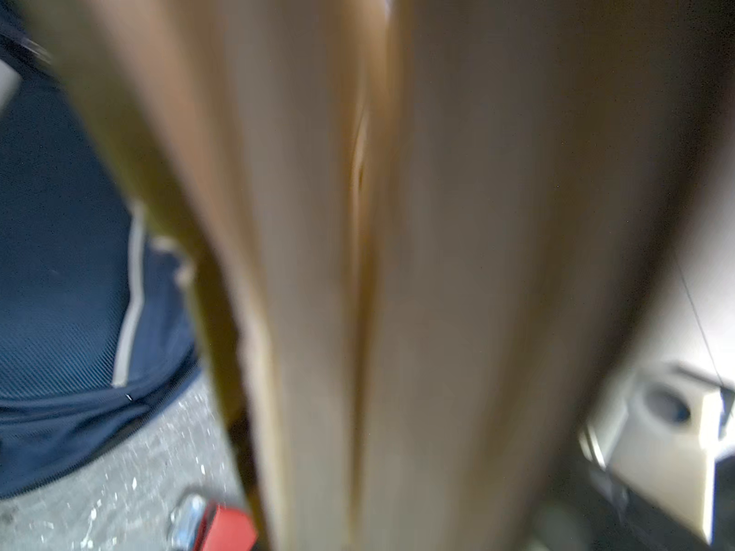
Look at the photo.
Operator: Who is nearer to the camera, the point at (40, 245) or the point at (157, 431)? Answer in a sentence.
Robot: Of the point at (40, 245) and the point at (157, 431), the camera is closer to the point at (40, 245).
Operator: Checking: how far is the red case at (228, 530) from the point at (118, 490)? Answer in a sentence.
Robot: The direct distance between the red case at (228, 530) and the point at (118, 490) works out to 5.3 in.
Operator: How much distance separates the camera from the red case at (228, 530)? Answer in a sentence.
Robot: Looking through the camera, the red case at (228, 530) is about 13.8 in away.
Operator: camera to the point at (12, 485) distance pls
Answer in a sentence.
Robot: The camera is separated from the point at (12, 485) by 7.2 in.
Operator: Which one is less deep in the scene, the point at (30, 291) or the point at (62, 503)? Answer in a sentence.
Robot: Out of the point at (30, 291) and the point at (62, 503), closest to the camera is the point at (30, 291).
